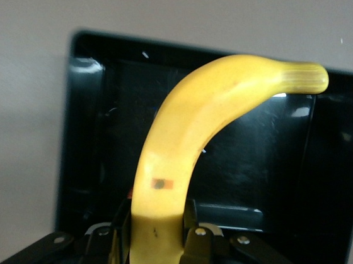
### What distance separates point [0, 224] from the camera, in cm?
34 cm from the camera.

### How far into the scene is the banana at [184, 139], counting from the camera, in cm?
I'd say 13 cm.

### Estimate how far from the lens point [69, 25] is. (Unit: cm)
Estimated at 32 cm.

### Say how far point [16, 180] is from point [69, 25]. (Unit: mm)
225 mm

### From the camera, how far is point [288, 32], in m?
0.33 m from the camera.

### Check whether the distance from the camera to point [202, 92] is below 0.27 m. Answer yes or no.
yes

